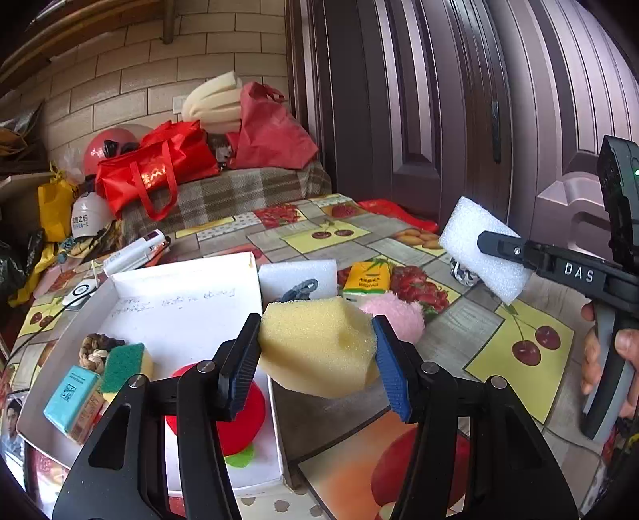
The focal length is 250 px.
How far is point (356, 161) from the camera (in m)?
0.884
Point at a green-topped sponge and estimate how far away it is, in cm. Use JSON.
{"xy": [124, 360], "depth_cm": 15.6}
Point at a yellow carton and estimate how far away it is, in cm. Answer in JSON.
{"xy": [368, 276], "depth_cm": 28.4}
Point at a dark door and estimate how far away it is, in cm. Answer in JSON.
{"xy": [419, 100], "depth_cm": 63.2}
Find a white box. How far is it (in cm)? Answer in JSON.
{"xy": [184, 296], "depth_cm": 30.8}
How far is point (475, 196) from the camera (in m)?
0.476
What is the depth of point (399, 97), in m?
0.694
